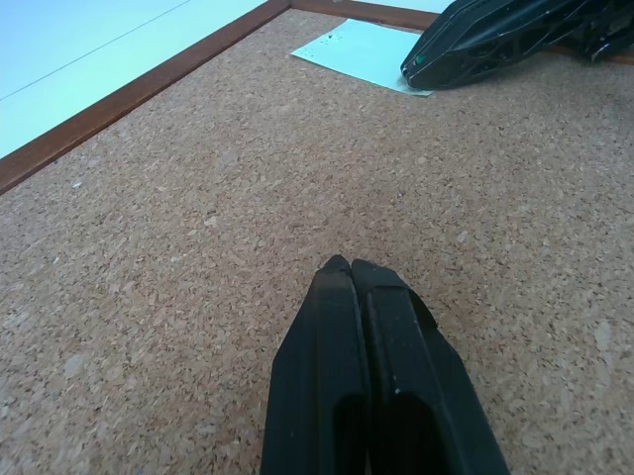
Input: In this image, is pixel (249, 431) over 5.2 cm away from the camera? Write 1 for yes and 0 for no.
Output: 1
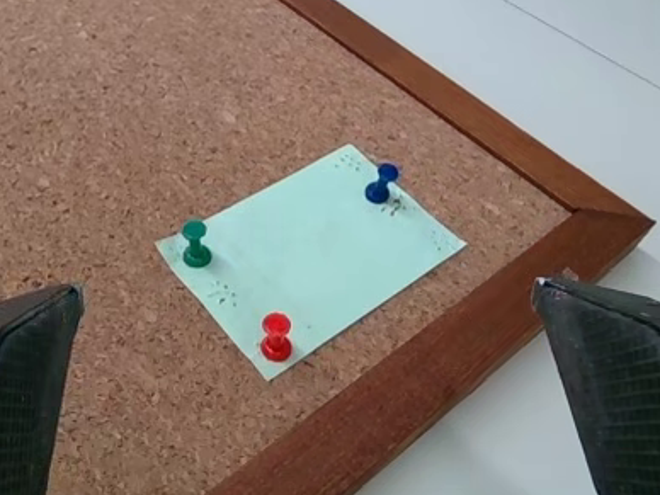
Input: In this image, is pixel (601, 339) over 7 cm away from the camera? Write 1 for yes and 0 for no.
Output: 1
